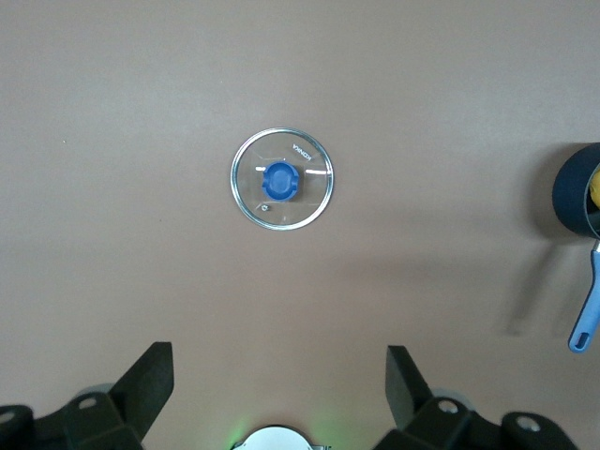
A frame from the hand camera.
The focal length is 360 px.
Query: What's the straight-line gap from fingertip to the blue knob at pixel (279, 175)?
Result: 16.7 inches.
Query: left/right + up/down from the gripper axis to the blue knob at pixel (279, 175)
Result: 1.0 inches to the left / 4.3 inches up.
